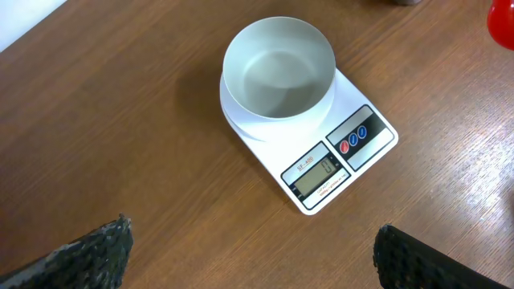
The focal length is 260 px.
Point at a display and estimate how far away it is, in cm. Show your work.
Pixel: (324, 169)
Endpoints: (298, 190), (332, 163)
Span in pixels = sqrt((332 - 298)**2 + (190 - 163)**2) = 43 px
Actual span ~ 5.3 cm
Distance = focal length * actual span / span in pixels = 260 * 5.3 / 43 = 32.0 cm
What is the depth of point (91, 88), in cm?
39.3
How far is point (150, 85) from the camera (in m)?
0.38
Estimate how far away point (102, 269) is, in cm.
7.9
